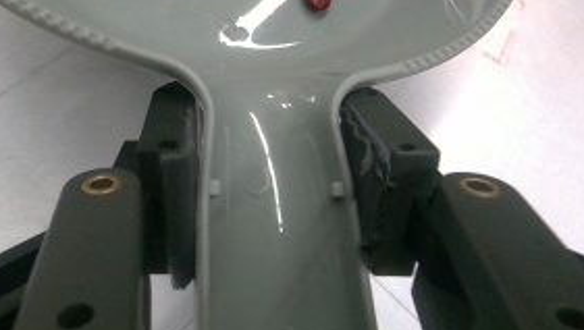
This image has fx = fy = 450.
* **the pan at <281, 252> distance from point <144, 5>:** 3.0 inches
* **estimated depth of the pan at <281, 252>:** 3.3 inches
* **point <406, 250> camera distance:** 3.4 inches
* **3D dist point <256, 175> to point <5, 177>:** 3.4 inches
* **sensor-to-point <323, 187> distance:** 3.5 inches
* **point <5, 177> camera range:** 4.9 inches
